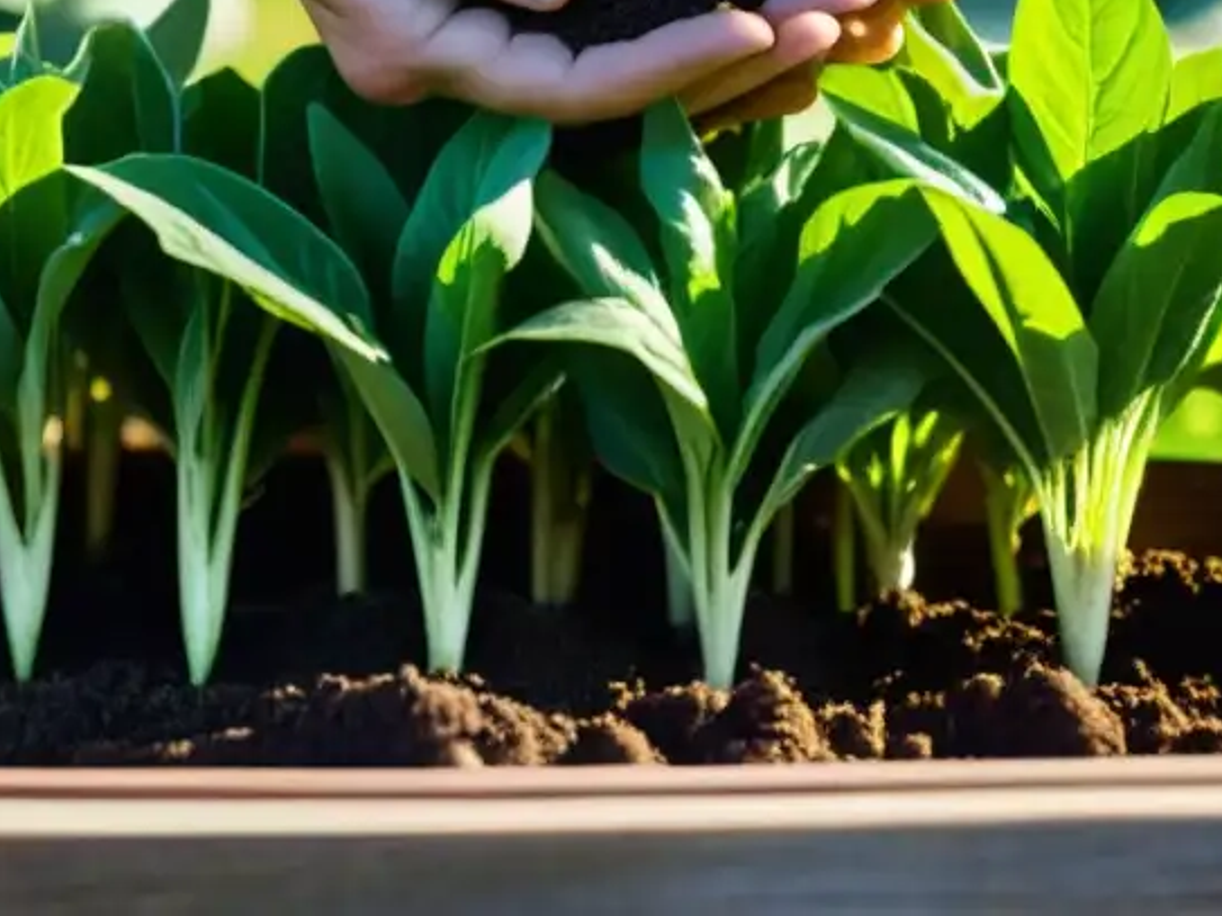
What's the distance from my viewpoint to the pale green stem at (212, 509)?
110.9cm.
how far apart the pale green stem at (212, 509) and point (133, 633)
3.6cm.
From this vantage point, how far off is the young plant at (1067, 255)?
109.0cm.
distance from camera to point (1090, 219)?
109.4cm.
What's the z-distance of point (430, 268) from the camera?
107.6cm.
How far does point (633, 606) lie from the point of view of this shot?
112.3cm.
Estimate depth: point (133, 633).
110.2cm.
